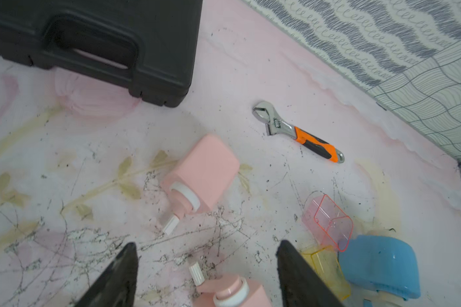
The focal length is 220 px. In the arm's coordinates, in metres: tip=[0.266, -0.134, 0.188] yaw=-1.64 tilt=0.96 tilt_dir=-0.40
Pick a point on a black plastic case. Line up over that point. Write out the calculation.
Black plastic case: pixel (81, 5)
Going straight down, the gripper lands at: (139, 242)
Error right in the picture ≈ -0.101 m
Error up in the picture ≈ 0.228 m
Picture right, in the arm's axes = (cos(yaw), sin(yaw)) = (cos(-1.64), sin(-1.64)) = (-0.069, -0.998)
Picture up, in the arm's axes = (-sin(yaw), cos(yaw)) = (0.998, -0.069)
Move = error right · picture right + error up · picture up = -0.101 · (-0.069, -0.998) + 0.228 · (0.998, -0.069) = (0.235, 0.085) m
Target = tip + move = (0.266, -0.134) + (0.235, 0.085) = (0.501, -0.049) m
Length of the move = √(0.235² + 0.085²) = 0.250 m
Lined up before moving (within 0.02 m)? 0.250 ≥ 0.02, so no
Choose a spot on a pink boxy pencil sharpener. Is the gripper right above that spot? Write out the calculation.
Pink boxy pencil sharpener: pixel (238, 306)
Going straight down, the gripper lands at: (139, 242)
Error right in the picture ≈ 0.077 m
Error up in the picture ≈ -0.047 m
Picture right, in the arm's axes = (cos(yaw), sin(yaw)) = (cos(-1.64), sin(-1.64)) = (-0.069, -0.998)
Picture up, in the arm's axes = (-sin(yaw), cos(yaw)) = (0.998, -0.069)
Move = error right · picture right + error up · picture up = 0.077 · (-0.069, -0.998) + (-0.047) · (0.998, -0.069) = (-0.052, -0.074) m
Target = tip + move = (0.266, -0.134) + (-0.052, -0.074) = (0.214, -0.208) m
Length of the move = √((-0.052)² + (-0.074)²) = 0.090 m
Lined up (within 0.02 m)? 0.090 ≥ 0.02, so no
